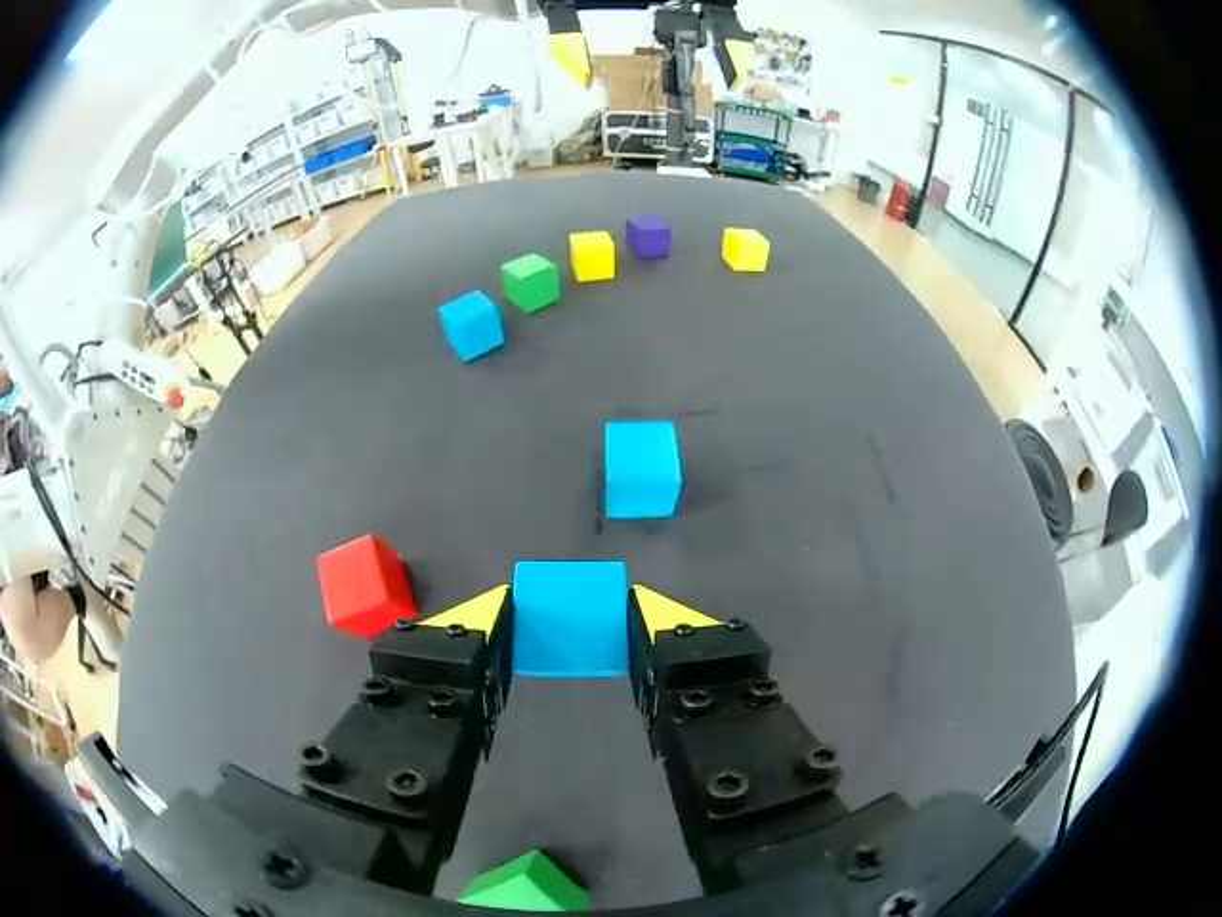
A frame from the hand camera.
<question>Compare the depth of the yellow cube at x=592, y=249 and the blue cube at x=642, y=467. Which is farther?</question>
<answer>yellow cube</answer>
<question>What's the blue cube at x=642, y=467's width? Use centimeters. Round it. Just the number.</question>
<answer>3</answer>
